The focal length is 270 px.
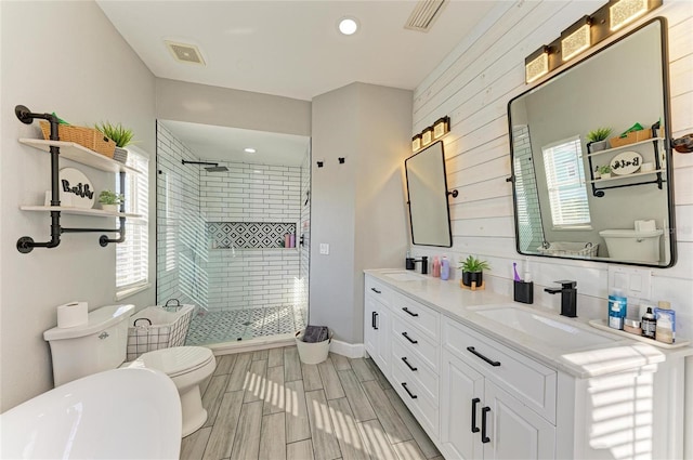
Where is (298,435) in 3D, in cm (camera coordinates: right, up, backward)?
(-31, -132, -176)

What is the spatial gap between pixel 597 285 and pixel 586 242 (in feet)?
0.66

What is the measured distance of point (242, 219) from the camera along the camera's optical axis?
4430 millimetres

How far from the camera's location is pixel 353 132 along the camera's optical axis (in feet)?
9.27

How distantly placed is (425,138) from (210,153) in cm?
298

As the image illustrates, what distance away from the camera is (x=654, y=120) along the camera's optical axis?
3.46 ft

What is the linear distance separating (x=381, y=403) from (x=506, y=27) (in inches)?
109

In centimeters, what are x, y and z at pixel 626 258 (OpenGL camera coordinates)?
(119, -12, -116)

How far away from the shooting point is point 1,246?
122 cm

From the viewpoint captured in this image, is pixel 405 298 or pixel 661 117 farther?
pixel 405 298

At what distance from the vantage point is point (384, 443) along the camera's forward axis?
1692mm

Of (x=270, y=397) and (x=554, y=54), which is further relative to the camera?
(x=270, y=397)

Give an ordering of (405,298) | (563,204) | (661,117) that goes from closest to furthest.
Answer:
(661,117), (563,204), (405,298)

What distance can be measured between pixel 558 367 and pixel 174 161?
384 cm

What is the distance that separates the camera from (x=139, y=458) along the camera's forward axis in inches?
46.6

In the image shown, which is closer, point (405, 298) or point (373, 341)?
point (405, 298)

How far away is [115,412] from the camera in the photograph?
1222mm

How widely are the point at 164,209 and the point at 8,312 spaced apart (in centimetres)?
189

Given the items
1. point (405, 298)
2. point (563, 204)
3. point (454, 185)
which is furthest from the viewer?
point (454, 185)

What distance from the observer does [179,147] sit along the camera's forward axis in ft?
11.1

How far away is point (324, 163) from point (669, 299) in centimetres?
266

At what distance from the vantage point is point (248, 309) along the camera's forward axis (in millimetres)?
4293

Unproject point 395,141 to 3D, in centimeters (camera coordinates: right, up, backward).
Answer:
(53, 95, -294)
